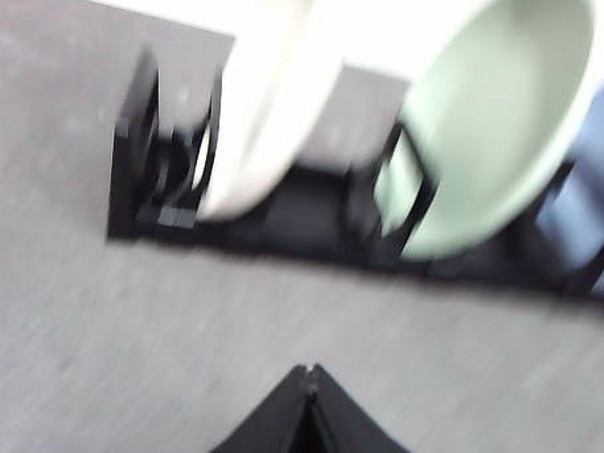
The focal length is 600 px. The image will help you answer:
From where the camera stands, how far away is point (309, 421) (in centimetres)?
10.8

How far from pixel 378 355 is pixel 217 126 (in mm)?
197

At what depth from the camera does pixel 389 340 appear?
1.231 ft

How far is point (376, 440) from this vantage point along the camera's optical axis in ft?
0.30

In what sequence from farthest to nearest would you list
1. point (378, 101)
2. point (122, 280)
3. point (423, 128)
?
point (378, 101), point (423, 128), point (122, 280)

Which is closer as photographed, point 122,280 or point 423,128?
point 122,280

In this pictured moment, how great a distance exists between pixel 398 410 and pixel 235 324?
105 millimetres

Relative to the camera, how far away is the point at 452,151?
0.45 metres

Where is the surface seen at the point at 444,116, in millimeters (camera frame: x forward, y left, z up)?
(478, -112, 86)

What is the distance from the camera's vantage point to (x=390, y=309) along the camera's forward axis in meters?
0.40

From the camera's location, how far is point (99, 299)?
1.105 ft

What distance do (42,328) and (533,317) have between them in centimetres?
32.9

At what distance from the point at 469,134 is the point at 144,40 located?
1.205 feet

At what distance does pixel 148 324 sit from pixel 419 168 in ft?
0.68

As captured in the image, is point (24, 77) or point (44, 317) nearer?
point (44, 317)

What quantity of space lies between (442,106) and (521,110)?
0.283 ft

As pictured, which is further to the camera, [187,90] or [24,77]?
[187,90]

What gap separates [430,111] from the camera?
487mm

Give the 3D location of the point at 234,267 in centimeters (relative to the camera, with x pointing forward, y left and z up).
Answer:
(39.0, 4.4, -2.7)

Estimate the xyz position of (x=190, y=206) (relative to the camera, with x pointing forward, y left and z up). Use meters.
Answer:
(0.388, 0.071, 0.013)

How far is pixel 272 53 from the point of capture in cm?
43.5

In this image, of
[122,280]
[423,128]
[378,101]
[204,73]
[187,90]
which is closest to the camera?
[122,280]

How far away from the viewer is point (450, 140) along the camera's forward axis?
0.46 metres
